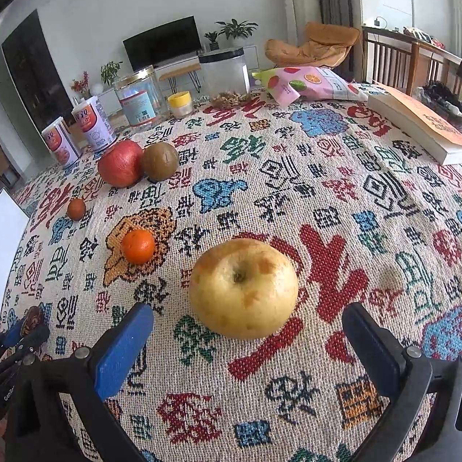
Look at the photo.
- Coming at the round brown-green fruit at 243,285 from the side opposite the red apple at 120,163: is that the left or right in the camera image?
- Right
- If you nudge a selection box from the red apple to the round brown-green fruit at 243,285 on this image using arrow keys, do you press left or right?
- Right
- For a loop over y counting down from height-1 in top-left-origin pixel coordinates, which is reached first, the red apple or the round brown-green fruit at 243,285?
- The round brown-green fruit
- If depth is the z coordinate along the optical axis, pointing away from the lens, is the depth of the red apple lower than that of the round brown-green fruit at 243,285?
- No
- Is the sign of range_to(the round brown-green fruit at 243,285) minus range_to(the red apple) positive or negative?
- Negative
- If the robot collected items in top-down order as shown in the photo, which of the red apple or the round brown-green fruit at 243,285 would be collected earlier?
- The red apple
